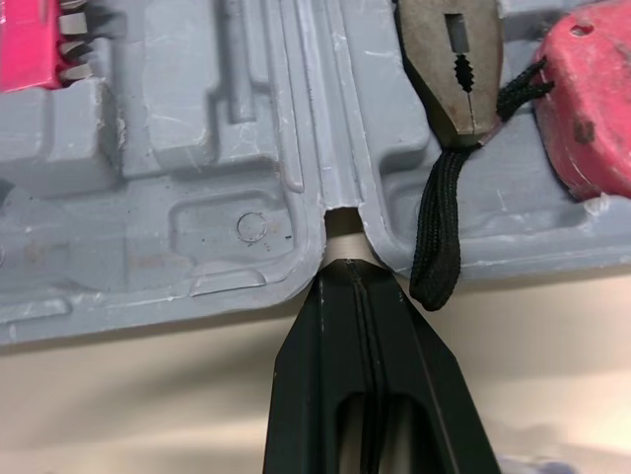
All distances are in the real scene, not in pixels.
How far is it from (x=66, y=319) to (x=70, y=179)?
0.040 metres

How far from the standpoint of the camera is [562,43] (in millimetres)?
96

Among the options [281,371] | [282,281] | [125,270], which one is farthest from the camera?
[125,270]

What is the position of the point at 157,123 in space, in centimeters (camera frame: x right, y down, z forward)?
(-4.0, -3.0, 9.9)

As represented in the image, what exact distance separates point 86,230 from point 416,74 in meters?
0.102

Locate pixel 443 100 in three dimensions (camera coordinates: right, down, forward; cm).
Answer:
(3.4, -3.6, 9.7)

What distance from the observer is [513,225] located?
0.313ft

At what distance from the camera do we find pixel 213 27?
4.15 inches

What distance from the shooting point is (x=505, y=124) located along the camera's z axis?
10.7cm

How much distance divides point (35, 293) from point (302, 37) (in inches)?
3.77

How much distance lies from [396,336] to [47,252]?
0.102 m

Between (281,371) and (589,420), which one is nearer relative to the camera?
(281,371)

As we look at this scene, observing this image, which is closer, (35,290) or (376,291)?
(376,291)

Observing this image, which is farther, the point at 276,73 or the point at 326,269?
the point at 276,73

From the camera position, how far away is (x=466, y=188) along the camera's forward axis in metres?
0.104

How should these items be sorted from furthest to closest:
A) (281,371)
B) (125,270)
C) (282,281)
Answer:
(125,270) → (282,281) → (281,371)

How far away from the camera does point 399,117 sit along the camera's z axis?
9.5cm

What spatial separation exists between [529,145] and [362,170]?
0.174 ft

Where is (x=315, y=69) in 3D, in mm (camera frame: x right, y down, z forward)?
(1, -45, 100)

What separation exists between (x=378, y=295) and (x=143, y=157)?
8.0cm

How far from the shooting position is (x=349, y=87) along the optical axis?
0.098 metres

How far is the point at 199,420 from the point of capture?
100mm

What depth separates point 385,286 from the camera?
0.242 ft
